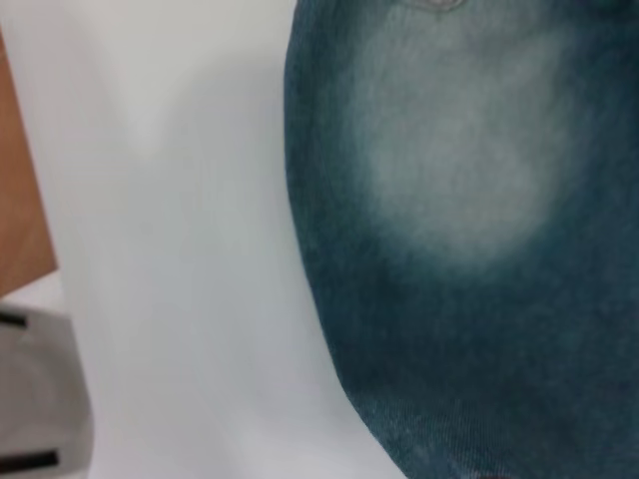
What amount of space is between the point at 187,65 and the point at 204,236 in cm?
9.1

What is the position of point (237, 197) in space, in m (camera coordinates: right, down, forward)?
(-0.042, -0.021, 0.288)

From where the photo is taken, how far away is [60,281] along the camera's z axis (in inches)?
11.66

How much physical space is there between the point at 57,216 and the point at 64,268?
0.03 m

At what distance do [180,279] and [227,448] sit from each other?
79 mm

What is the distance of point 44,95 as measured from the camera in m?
0.32

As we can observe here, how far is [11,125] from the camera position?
320mm

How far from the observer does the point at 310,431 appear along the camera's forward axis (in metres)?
0.26

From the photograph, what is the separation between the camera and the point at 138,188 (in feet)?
0.98

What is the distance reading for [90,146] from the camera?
1.019 ft

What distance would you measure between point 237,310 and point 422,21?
15.3 centimetres

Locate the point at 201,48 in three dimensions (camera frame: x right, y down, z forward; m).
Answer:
(-0.063, -0.098, 0.309)

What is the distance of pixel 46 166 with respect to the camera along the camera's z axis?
31.3cm

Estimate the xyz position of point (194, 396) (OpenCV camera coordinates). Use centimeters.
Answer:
(-5.8, 6.9, 26.9)

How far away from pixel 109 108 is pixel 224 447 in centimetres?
17.9

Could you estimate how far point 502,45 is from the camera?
0.26 meters

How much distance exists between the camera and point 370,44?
0.27 meters

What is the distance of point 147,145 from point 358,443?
17.6 centimetres
